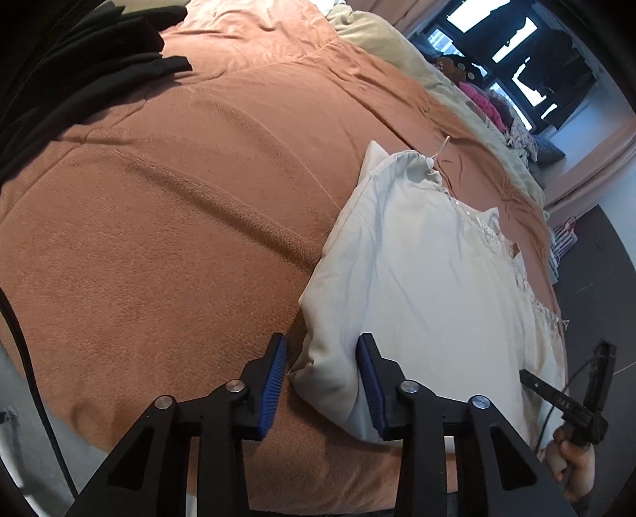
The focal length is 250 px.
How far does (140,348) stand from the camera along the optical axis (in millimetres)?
88

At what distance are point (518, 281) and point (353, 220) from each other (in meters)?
0.383

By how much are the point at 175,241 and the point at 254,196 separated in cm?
6.2

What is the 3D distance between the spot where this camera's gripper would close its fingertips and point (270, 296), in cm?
3.5

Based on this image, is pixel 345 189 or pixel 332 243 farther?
pixel 345 189

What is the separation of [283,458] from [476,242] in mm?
316

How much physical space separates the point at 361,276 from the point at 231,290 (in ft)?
0.226

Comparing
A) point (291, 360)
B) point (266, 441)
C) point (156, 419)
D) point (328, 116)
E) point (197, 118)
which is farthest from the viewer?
point (328, 116)

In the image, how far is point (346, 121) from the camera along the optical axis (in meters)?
0.303

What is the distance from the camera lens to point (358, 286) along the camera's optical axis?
0.127 metres

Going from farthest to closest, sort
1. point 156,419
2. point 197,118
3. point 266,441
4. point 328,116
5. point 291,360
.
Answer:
1. point 328,116
2. point 197,118
3. point 291,360
4. point 266,441
5. point 156,419

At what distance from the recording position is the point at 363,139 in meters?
0.296

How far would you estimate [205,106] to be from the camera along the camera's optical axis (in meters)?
0.174

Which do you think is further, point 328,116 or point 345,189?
point 328,116

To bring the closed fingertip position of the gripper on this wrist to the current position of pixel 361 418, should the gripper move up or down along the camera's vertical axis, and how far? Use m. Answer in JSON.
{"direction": "down", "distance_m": 0.035}

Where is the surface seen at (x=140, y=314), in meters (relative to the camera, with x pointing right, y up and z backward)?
(-0.085, -0.018, -0.093)

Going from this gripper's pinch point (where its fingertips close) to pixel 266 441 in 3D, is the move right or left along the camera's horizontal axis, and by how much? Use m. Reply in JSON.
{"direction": "left", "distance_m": 0.025}

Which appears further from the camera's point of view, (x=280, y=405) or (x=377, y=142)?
(x=377, y=142)

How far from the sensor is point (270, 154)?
0.597 ft

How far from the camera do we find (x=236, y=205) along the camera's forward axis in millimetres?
144

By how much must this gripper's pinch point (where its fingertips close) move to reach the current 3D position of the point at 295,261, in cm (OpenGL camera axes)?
(-1.4, 4.4, -1.7)

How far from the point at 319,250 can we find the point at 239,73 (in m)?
0.301

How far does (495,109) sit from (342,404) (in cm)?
200.3

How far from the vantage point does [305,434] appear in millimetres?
106

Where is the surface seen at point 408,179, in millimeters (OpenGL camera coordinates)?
(105, 113, -255)

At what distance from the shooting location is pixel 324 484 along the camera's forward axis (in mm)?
96

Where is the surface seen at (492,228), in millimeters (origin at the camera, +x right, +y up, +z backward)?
(306, 85, -345)
